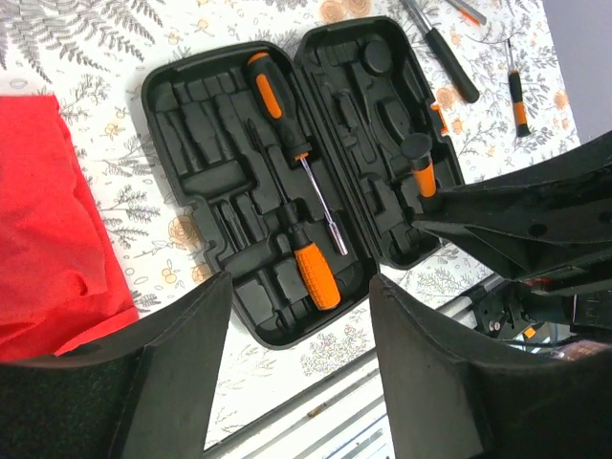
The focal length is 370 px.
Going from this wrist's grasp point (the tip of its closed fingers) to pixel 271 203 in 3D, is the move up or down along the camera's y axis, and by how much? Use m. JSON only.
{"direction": "up", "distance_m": 0.046}

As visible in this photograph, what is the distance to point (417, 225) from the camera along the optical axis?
0.255 m

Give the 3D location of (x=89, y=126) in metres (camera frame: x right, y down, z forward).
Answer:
(-0.171, -0.085, 0.288)

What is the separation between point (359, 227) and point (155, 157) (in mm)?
193

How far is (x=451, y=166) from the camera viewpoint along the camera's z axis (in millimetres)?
425

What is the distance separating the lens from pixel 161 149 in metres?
0.283

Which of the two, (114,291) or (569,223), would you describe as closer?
(569,223)

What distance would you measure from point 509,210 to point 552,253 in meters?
0.034

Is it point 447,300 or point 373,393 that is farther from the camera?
point 447,300

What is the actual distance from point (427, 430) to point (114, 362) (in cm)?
6.6

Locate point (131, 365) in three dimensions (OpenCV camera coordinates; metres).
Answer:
(-0.032, 0.024, 0.066)

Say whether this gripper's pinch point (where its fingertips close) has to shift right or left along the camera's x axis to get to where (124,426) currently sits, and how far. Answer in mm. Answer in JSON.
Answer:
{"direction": "left", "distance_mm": 28}

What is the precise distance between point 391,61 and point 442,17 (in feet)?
0.443

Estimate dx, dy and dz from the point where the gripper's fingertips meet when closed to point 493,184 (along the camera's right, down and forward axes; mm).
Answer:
(116, -49, 75)

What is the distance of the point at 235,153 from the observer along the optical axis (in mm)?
317

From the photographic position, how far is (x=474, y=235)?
0.234 m

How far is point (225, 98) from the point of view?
0.313 m

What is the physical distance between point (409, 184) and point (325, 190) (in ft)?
0.340

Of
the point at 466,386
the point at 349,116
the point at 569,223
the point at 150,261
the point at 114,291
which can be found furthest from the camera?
the point at 349,116

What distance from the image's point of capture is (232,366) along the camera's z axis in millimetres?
325

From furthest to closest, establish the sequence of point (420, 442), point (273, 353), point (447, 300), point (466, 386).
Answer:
point (447, 300), point (273, 353), point (420, 442), point (466, 386)

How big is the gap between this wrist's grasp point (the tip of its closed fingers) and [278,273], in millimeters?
176

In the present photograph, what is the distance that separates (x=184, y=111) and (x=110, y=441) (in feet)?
0.904

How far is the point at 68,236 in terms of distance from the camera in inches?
9.66

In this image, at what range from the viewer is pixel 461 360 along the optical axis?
6.7 cm

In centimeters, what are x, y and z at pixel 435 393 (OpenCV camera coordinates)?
(2.6, 3.3, 7.6)

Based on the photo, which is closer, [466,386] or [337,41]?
[466,386]
